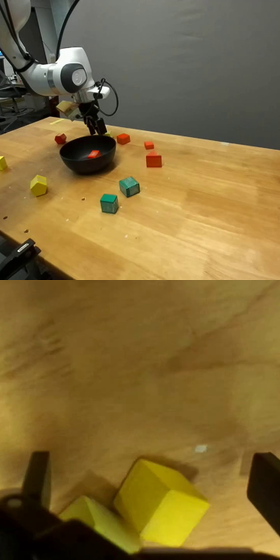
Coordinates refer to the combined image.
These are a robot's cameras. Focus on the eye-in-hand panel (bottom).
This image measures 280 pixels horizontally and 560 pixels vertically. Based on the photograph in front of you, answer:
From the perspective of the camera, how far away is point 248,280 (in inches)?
5.42

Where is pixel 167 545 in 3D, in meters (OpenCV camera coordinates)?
(0.012, 0.054, 0.163)

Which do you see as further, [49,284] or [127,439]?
[127,439]

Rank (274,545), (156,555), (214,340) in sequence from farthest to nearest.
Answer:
(274,545), (214,340), (156,555)

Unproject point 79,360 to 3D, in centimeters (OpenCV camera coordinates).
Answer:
(-2.3, -2.2, 13.9)

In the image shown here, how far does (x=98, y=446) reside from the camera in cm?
15.8

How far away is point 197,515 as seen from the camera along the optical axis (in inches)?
6.26

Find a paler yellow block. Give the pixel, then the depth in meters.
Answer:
[108, 526], 0.155 meters

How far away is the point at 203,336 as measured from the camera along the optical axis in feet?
0.473

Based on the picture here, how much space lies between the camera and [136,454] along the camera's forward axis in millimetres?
163

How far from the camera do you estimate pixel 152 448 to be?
6.43 inches

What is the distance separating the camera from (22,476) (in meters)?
0.158

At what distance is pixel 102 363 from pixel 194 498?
0.066 meters

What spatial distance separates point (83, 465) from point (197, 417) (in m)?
0.052

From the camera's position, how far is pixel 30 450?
0.153 meters

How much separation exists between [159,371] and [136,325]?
20mm

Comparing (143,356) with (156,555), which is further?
(143,356)

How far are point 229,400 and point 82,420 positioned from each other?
0.061m

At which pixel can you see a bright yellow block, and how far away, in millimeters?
[162,503], 151 millimeters
